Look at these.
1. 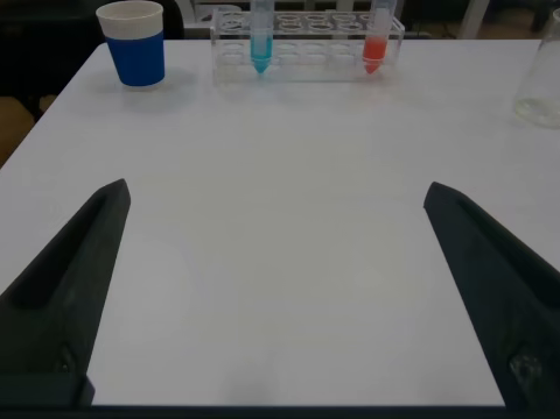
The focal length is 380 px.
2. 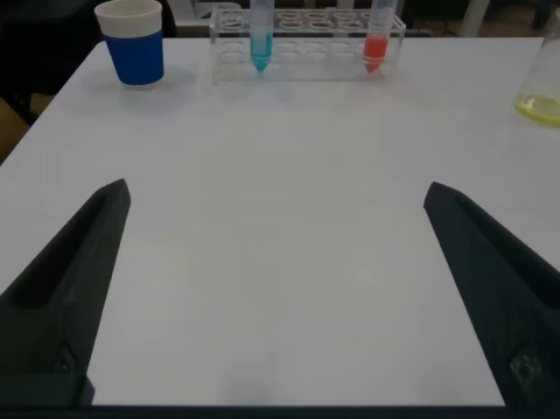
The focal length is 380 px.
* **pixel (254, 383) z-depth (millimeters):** 219
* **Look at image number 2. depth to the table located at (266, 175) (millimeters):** 357
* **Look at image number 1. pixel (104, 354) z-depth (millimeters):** 224
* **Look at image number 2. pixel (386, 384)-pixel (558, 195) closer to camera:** pixel (386, 384)
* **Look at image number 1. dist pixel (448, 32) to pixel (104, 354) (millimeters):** 3279
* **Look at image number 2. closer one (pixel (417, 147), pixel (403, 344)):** pixel (403, 344)
